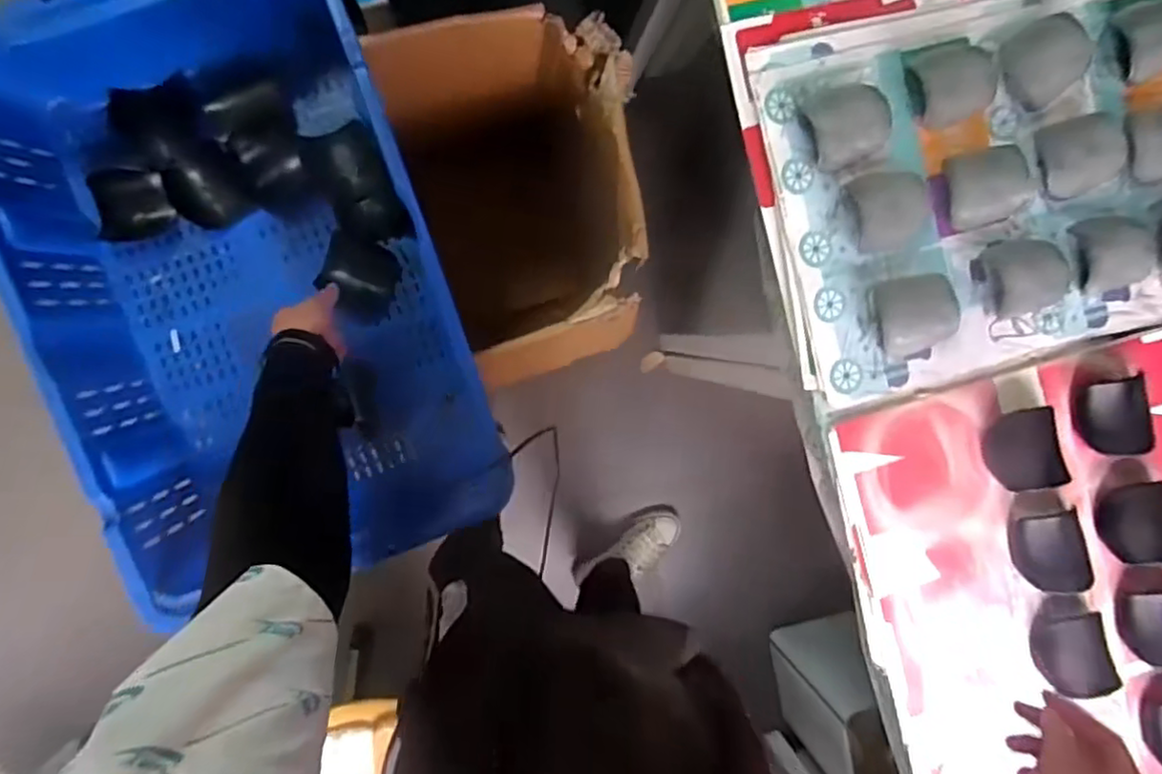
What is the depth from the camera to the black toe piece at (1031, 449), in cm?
76.3
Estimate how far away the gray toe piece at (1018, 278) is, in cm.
74.8
